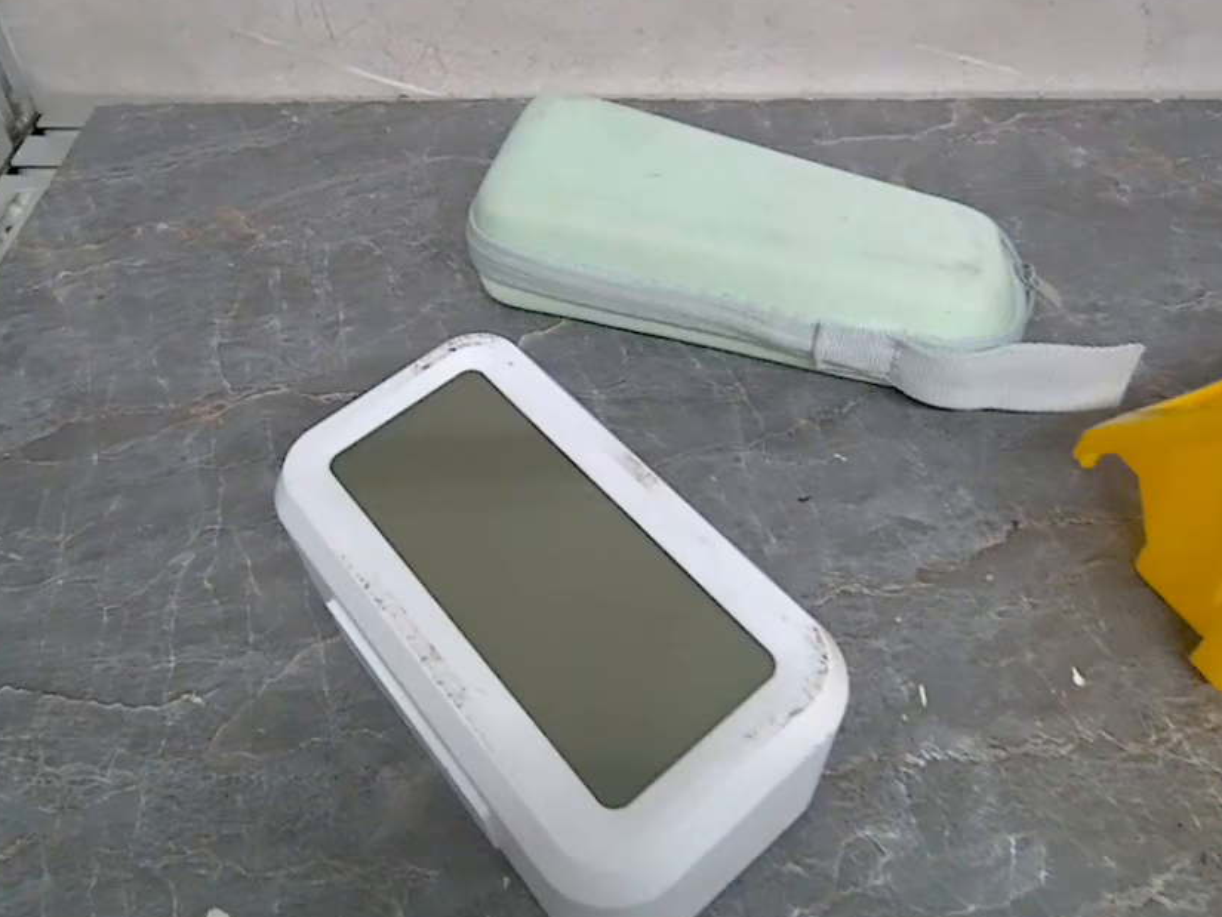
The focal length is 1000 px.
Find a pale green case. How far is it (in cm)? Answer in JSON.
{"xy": [642, 224], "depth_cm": 31.1}
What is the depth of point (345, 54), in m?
0.469
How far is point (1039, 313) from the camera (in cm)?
33.5
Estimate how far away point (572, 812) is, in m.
0.189
